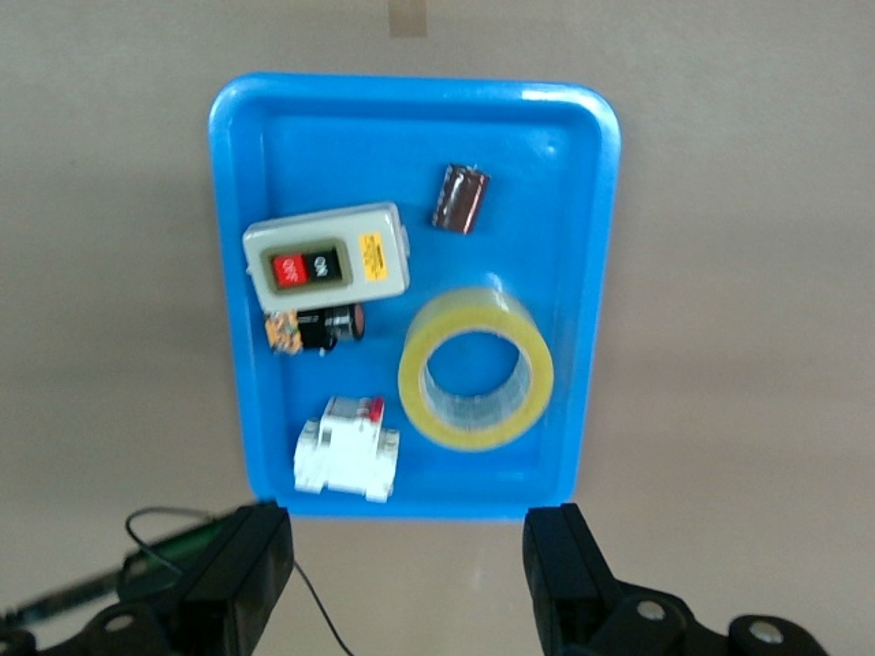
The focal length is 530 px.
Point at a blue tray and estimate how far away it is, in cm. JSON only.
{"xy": [302, 144], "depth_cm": 36.2}
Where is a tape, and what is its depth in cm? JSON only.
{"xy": [487, 420], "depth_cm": 39.9}
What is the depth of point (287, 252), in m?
0.334
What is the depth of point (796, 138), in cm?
36.2
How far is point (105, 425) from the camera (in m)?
0.439
